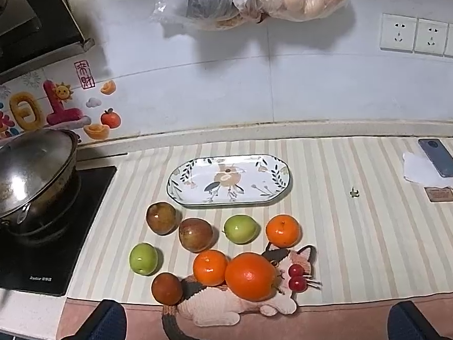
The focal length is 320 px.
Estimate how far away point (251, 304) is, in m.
0.521
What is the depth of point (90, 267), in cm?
59.8
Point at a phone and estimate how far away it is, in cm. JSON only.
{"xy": [439, 156], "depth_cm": 73.5}
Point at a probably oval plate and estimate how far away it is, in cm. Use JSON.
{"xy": [236, 179], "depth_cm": 72.7}
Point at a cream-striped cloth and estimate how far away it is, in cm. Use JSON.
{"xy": [385, 244], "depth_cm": 58.0}
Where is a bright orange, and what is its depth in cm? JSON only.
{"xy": [251, 274], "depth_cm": 49.7}
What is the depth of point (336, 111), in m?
0.785
